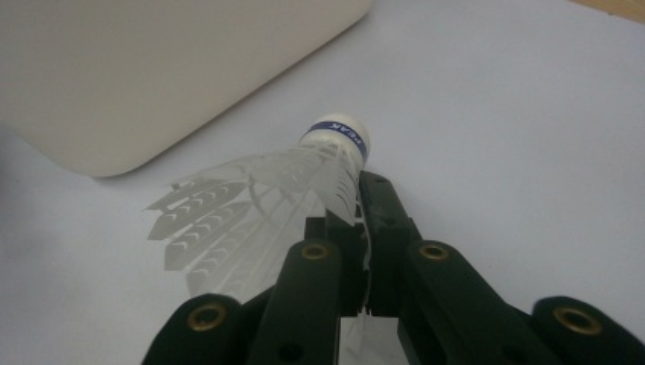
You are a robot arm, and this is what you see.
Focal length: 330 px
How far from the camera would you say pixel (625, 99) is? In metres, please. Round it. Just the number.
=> 0.21
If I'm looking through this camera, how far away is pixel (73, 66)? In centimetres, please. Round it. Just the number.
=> 13
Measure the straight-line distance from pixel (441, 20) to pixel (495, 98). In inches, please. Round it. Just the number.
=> 3
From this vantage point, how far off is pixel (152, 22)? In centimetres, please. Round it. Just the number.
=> 14
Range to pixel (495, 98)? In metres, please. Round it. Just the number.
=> 0.21
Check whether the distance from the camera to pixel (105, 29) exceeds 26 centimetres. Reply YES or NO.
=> NO
